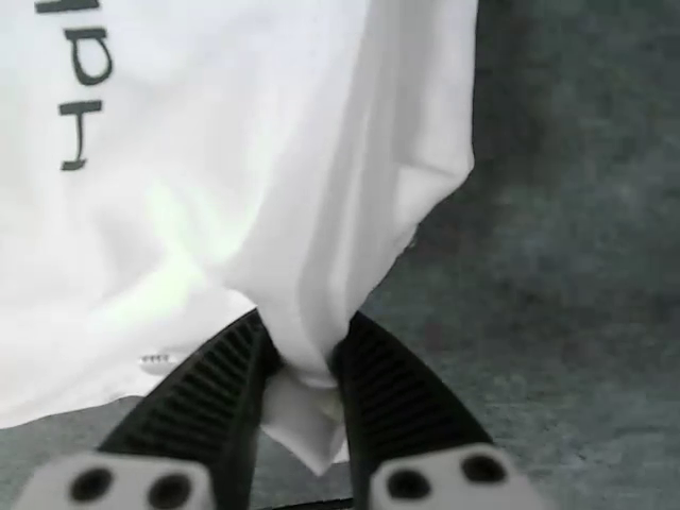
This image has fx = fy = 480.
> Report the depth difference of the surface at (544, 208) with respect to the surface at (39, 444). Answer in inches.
-2.8 inches
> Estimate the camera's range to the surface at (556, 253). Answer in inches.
6.0 inches
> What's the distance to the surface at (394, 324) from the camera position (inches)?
6.7 inches
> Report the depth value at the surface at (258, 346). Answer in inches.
4.4 inches
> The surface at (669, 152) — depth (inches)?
5.4 inches
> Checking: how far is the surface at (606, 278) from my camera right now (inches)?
6.1 inches
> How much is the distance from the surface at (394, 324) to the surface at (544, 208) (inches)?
2.4 inches
